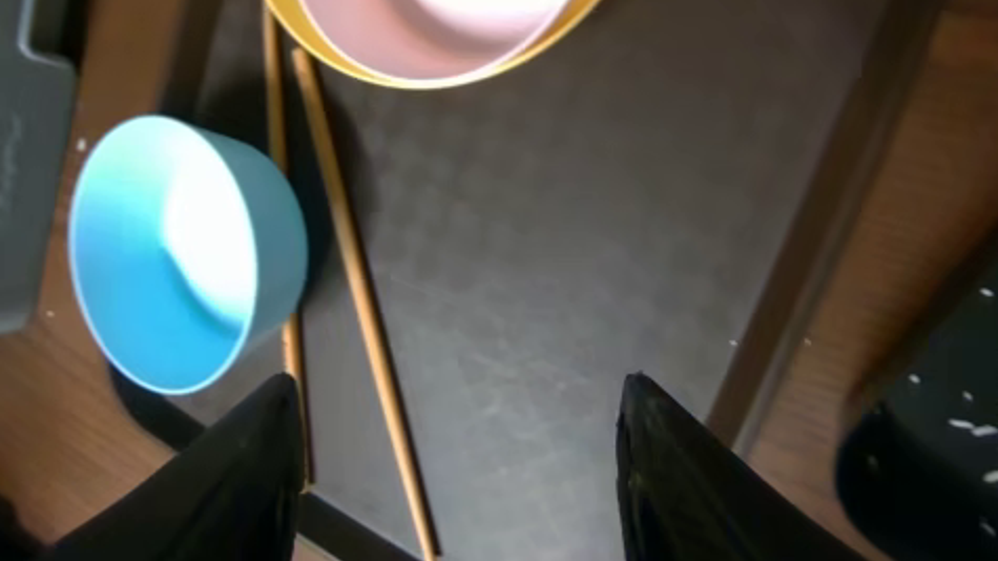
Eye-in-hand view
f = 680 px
the light blue cup physical width ... 11.5 cm
